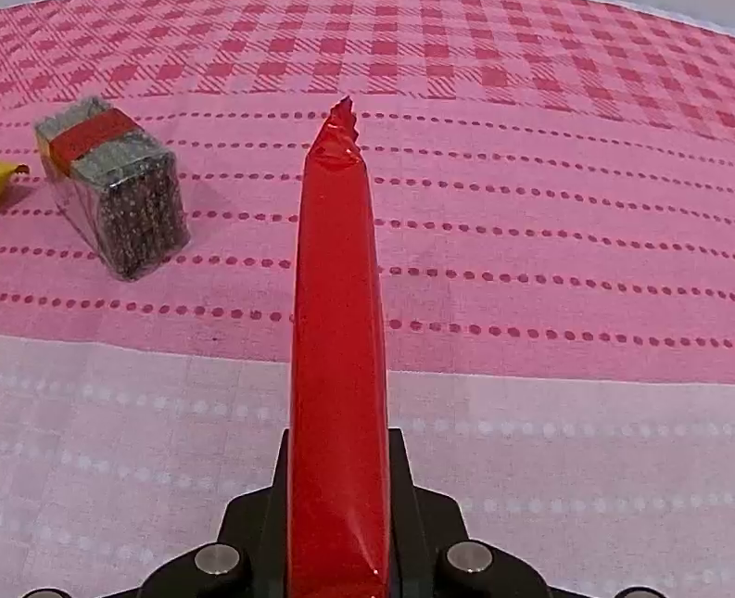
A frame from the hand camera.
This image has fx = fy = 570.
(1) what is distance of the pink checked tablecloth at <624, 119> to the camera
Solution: Close to 23.0 cm.
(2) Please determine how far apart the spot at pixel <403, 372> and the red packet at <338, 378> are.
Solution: The distance is about 6.3 cm.
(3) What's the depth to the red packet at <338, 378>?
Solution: About 8.5 cm from the camera.
